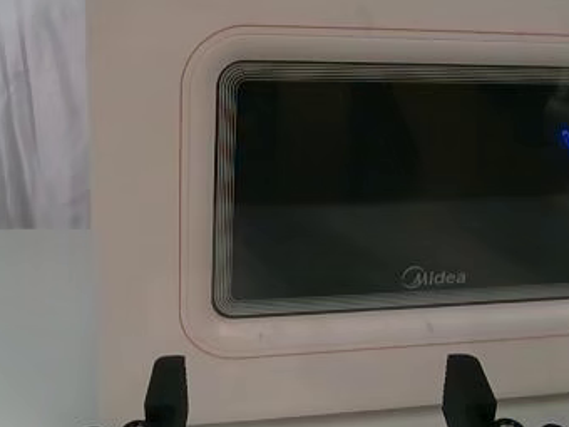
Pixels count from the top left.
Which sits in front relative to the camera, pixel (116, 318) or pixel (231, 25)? Pixel (231, 25)
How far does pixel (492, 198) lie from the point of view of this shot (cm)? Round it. Approx. 33 centimeters
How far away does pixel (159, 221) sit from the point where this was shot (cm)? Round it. Approx. 29 centimeters
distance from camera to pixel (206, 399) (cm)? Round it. Approx. 34 centimeters
